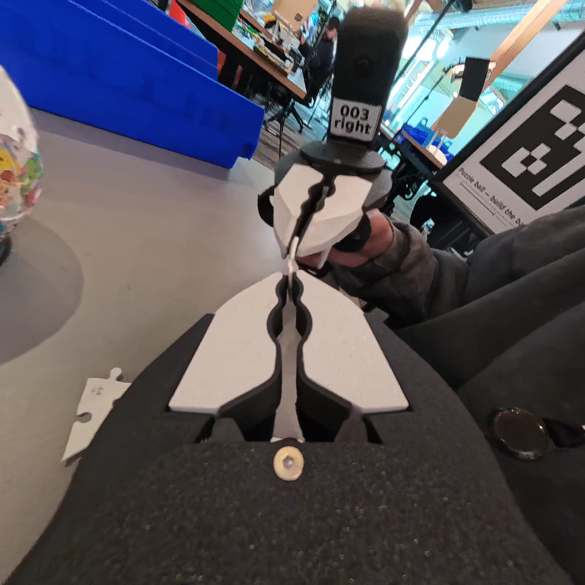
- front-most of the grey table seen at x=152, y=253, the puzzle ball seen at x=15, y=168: The puzzle ball.
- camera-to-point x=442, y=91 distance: 3672 mm.
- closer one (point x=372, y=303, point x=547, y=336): Point x=547, y=336.
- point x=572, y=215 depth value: 282 mm.
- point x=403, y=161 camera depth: 2617 mm.
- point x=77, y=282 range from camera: 172 mm.
